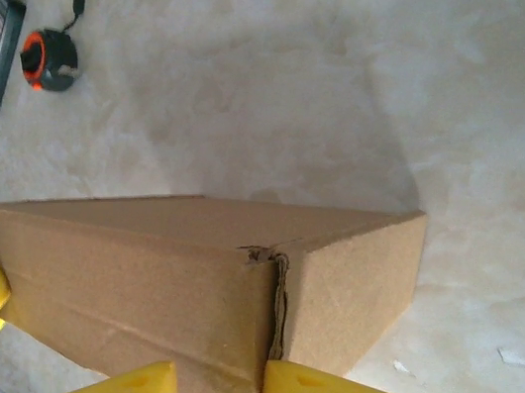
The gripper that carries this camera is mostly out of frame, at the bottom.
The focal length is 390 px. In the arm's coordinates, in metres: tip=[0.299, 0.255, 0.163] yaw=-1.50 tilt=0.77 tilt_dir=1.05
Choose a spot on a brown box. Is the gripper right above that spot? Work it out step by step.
Brown box: at (216, 286)
Going straight down, the gripper lands at: (226, 381)
Gap right in the picture ≈ -0.001 m
Gap up in the picture ≈ 0.023 m
Picture right, in the arm's axes = (cos(yaw), sin(yaw)) = (cos(-1.50), sin(-1.50)) = (0.071, -0.997)
Picture up, in the arm's axes = (-sin(yaw), cos(yaw)) = (0.997, 0.071)
Move = gap right × picture right + gap up × picture up = -0.001 × (0.071, -0.997) + 0.023 × (0.997, 0.071) = (0.023, 0.003) m
New position = tip + move = (0.299, 0.255) + (0.023, 0.003) = (0.322, 0.258) m
Distance to move = √(0.023² + 0.003²) = 0.023 m
Lined up (within 0.02 m)? 0.023 ≥ 0.02, so no
